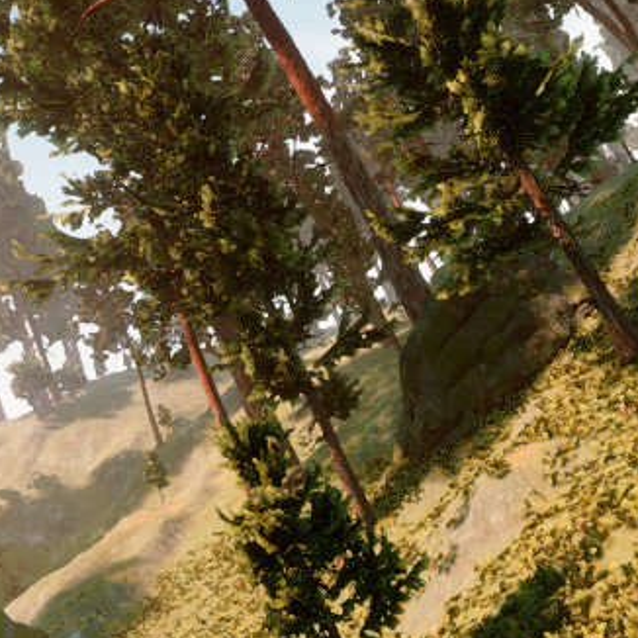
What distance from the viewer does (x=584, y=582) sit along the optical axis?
11.6m

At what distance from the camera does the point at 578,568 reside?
12.1 metres

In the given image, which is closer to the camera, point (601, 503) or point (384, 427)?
point (601, 503)

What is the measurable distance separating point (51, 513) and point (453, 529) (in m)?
58.7

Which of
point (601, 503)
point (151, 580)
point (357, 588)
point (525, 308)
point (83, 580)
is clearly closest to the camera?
point (357, 588)

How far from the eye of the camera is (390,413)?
3891 centimetres

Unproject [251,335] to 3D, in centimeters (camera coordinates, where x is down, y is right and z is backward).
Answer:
(53, -279, -2529)

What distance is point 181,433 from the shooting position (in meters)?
69.5

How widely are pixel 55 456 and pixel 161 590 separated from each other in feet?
161

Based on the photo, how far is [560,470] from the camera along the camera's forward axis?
16.5 meters

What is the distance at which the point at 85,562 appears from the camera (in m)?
39.4

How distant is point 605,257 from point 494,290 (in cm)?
596

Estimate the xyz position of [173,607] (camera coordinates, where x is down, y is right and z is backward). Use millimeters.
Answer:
(13123, -6903, -30533)

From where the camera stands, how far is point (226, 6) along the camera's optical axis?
4587cm

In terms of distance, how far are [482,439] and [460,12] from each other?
15.2 metres

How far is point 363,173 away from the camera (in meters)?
31.0

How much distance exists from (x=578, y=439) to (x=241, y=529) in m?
9.36

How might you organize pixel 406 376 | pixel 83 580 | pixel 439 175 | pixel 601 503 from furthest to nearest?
pixel 83 580, pixel 406 376, pixel 439 175, pixel 601 503

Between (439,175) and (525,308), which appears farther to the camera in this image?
(525,308)

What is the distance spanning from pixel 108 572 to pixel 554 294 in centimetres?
2868

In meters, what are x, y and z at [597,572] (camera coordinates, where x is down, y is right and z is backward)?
(4.14, 4.61, -11.61)

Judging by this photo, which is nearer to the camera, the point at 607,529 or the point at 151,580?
the point at 607,529

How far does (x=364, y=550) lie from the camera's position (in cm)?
1177
